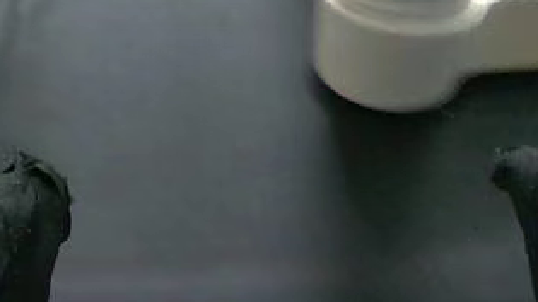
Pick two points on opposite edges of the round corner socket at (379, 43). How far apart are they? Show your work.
Real size ≈ 5.8 cm
Edges: (315, 28), (469, 66)
Size in the image = √((469 − 315)² + (66 − 28)²) = 159 px
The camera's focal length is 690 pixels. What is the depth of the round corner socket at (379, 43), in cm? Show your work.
Distance = focal length × real size ÷ size in the image = 690 × 5.8 ÷ 159 = 25.2 cm
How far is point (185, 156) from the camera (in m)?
0.23
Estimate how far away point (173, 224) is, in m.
0.21
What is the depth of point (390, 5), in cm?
22.5
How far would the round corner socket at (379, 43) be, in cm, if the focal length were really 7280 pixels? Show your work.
Distance = focal length × real size ÷ size in the image = 7280 × 5.8 ÷ 159 = 265.6 cm
